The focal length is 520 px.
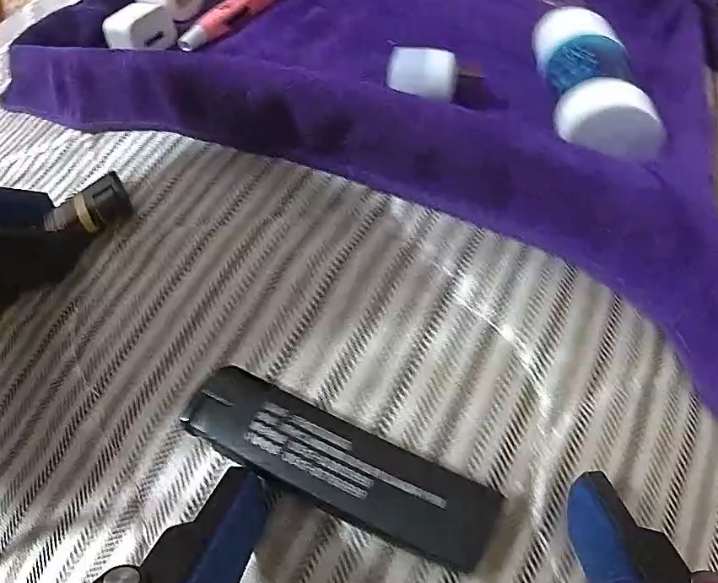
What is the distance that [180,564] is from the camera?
0.243 ft

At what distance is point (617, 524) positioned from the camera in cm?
8.1

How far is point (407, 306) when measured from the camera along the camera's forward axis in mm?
146

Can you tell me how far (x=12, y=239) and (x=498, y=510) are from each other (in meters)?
0.164

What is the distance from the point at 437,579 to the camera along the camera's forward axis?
0.340ft

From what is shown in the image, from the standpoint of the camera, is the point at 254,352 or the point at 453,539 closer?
the point at 453,539

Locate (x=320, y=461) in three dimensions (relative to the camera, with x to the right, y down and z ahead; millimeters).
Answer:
(-9, 38, 112)

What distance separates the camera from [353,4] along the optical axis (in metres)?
0.256

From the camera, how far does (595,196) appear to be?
0.127m

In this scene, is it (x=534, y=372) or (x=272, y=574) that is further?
(x=534, y=372)

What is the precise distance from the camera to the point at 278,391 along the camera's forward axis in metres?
0.123

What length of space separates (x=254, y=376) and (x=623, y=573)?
9.4cm

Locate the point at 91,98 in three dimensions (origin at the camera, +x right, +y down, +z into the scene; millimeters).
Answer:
(-122, -89, 202)

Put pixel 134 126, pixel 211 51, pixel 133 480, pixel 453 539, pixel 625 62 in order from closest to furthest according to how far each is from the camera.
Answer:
1. pixel 453 539
2. pixel 133 480
3. pixel 625 62
4. pixel 134 126
5. pixel 211 51

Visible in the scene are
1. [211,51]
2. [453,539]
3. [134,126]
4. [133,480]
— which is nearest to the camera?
[453,539]

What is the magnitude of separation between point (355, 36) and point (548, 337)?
0.176 m

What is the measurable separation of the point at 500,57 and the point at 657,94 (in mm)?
73

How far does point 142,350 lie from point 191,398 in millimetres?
32

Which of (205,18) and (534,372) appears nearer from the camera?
(534,372)

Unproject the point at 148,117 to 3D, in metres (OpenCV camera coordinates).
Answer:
(-0.090, -0.075, 0.200)

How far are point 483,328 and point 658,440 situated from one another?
58mm

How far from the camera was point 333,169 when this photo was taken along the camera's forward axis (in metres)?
0.176

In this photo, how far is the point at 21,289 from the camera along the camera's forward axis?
16.4 centimetres
